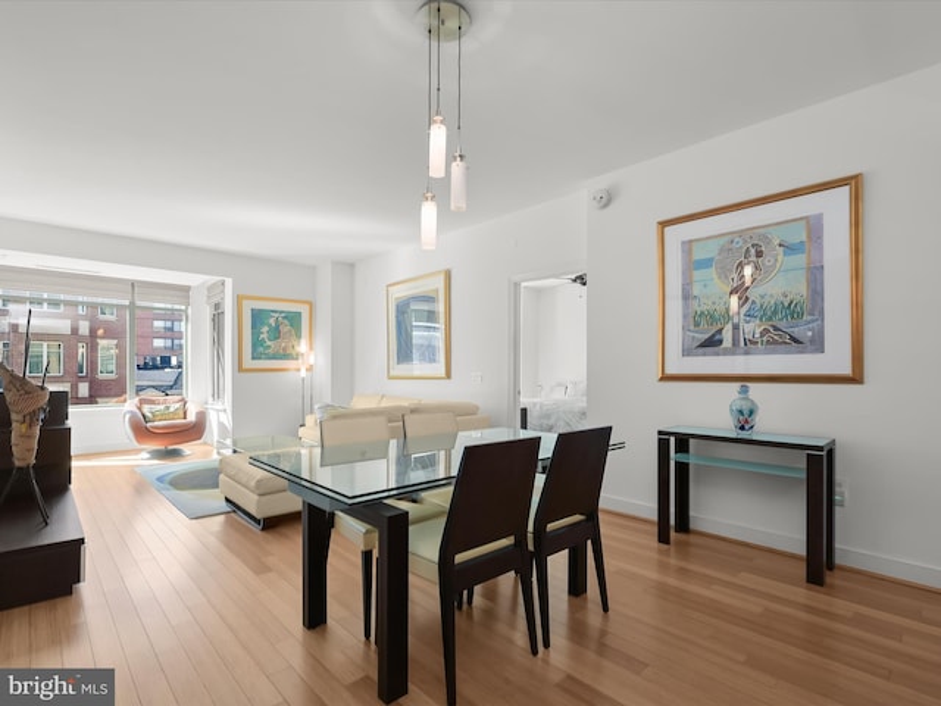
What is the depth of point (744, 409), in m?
2.986
